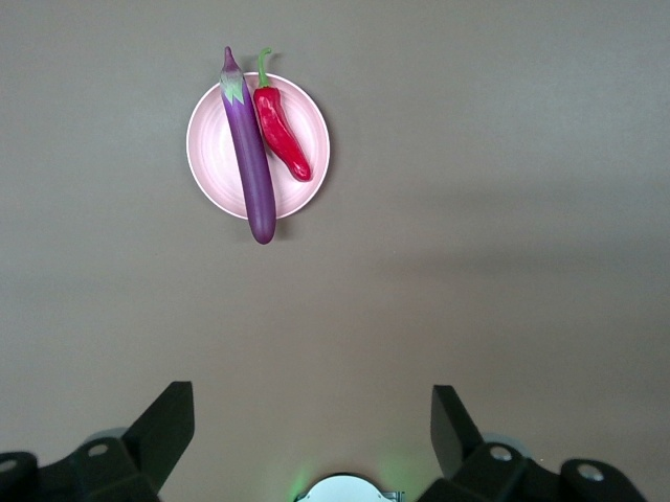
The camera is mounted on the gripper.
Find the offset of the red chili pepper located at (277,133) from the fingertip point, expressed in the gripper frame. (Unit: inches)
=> 2.7 to the left; 7.4 up; 15.0 forward
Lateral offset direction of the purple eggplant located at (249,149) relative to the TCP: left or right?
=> left
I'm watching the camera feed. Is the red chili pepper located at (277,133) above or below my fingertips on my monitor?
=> above
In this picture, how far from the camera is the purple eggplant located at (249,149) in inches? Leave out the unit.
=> 20.6
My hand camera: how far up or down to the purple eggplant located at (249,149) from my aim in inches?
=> 6.6 up
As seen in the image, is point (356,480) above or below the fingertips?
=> below
